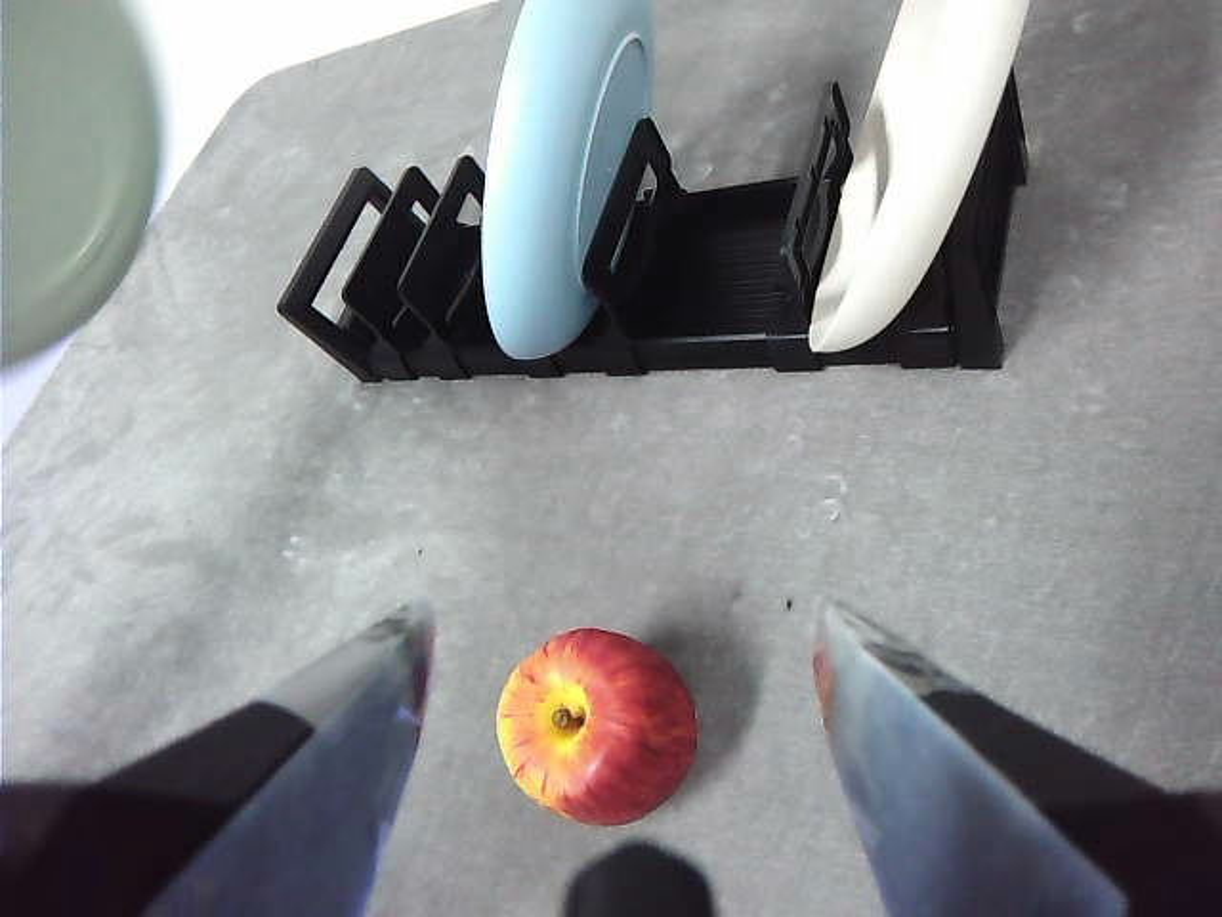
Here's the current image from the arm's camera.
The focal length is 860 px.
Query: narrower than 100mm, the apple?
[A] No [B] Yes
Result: B
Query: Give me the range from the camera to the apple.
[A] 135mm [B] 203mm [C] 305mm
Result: C
